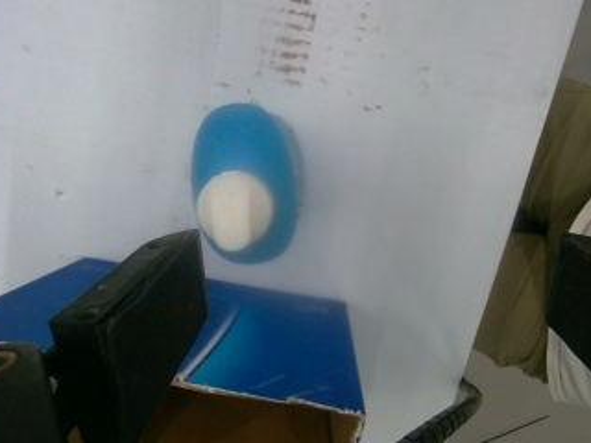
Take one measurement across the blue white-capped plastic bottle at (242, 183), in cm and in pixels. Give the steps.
Real size ~ 5.1 cm
Edge pixels: (192, 183), (296, 183)
Size in the image = 296 - 192 = 104 px
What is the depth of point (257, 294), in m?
0.367
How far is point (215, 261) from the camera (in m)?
0.379
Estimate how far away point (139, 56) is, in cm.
33.8
